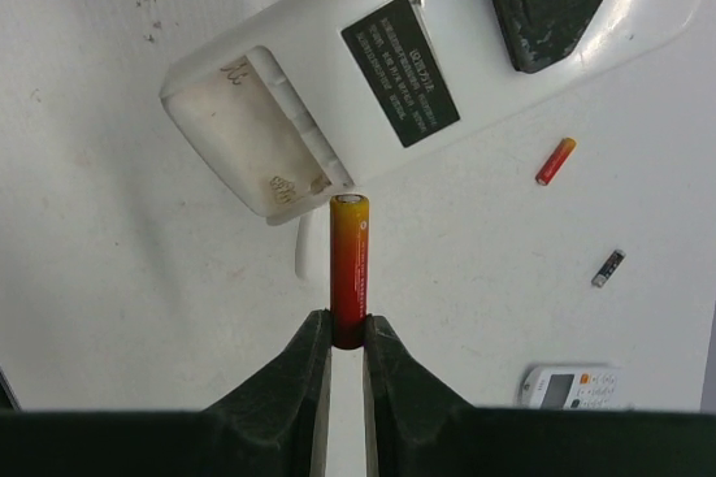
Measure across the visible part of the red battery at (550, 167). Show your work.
Real size ≈ 4.6 cm
Edge pixels: (539, 184), (572, 139)
Size in the image = sqrt((572 - 539)^2 + (184 - 139)^2) = 56 px
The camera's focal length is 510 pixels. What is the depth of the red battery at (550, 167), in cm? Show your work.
Depth = focal length * real size / size in the image = 510 * 4.6 / 56 = 41.9 cm
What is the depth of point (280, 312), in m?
0.322
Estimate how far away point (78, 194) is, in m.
0.248
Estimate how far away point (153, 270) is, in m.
0.276
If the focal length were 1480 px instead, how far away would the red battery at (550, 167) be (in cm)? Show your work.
Depth = focal length * real size / size in the image = 1480 * 4.6 / 56 = 121.6 cm
